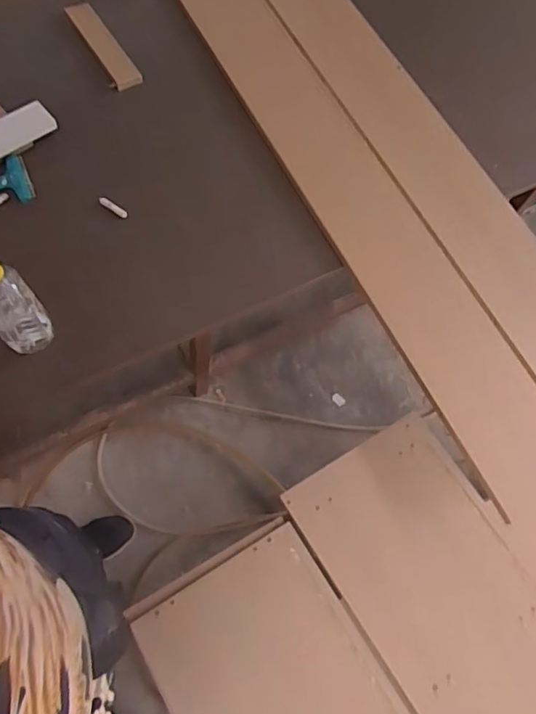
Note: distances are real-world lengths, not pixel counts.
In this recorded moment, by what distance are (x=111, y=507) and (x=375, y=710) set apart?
743mm

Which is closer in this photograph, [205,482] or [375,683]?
[375,683]

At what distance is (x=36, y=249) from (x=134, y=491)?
690 mm

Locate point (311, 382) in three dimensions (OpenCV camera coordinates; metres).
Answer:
(0.119, 0.073, 1.574)

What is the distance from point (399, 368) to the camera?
61.53 inches

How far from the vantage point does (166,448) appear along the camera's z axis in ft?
4.73

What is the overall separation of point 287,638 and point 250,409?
2.112 feet

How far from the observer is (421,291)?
1.43 metres

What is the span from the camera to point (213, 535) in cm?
137.2

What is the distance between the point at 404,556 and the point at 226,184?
2.515 ft

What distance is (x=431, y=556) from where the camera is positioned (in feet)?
3.52

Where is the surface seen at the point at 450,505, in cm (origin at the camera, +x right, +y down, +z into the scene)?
(35.9, 29.3, 112.7)

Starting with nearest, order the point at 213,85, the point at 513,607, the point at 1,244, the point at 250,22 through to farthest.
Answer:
the point at 1,244, the point at 513,607, the point at 213,85, the point at 250,22

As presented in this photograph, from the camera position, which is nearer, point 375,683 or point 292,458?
point 375,683

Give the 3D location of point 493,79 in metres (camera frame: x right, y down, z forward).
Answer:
(0.447, -0.551, 1.161)

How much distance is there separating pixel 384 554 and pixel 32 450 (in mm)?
798

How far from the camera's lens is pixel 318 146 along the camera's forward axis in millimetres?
1354

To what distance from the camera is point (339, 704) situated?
0.95m

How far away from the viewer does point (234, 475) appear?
1426mm

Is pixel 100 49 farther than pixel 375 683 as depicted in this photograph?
Yes

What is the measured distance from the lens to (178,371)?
1.40 meters

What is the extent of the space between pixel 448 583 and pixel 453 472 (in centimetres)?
21.8

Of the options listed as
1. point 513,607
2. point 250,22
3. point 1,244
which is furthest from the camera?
point 250,22
